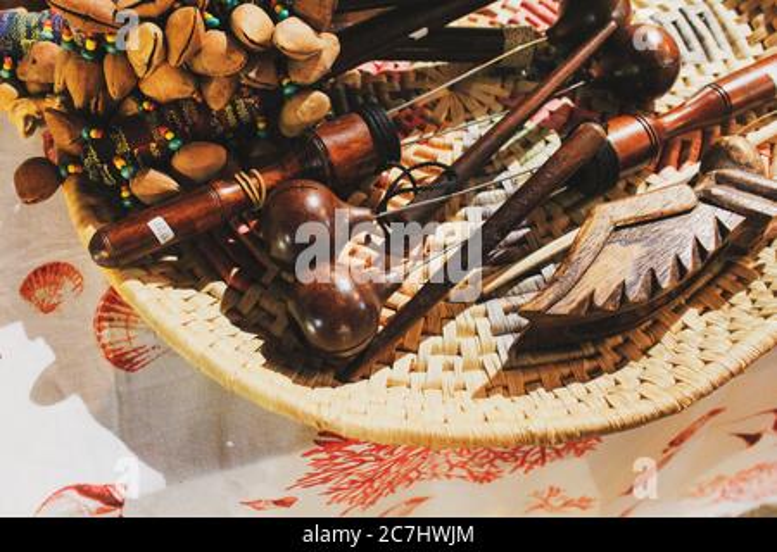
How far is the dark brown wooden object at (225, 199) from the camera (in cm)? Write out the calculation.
Edges: (99, 265), (394, 128)
True size ≈ 29.8 cm
Size in pixels = √((394 − 99)² + (265 − 128)²) = 325 px
Focal length ≈ 770 px
Depth = focal length × true size / size in pixels = 770 × 29.8 / 325 = 70.6 cm
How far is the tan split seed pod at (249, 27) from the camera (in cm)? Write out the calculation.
Edges: (252, 3), (252, 50)
True size ≈ 3.8 cm
Size in pixels = 50 − 3 = 47 px
Depth = focal length × true size / size in pixels = 770 × 3.8 / 47 = 62.3 cm
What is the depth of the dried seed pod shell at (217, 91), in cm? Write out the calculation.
Edges: (201, 89), (236, 89)
True size ≈ 3.0 cm
Size in pixels = 236 − 201 = 35 px
Depth = focal length × true size / size in pixels = 770 × 3.0 / 35 = 66.0 cm
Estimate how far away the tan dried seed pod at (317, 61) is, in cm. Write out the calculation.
Edges: (291, 81), (338, 40)
True size ≈ 5.5 cm
Size in pixels = √((338 − 291)² + (81 − 40)²) = 62 px
Depth = focal length × true size / size in pixels = 770 × 5.5 / 62 = 68.3 cm
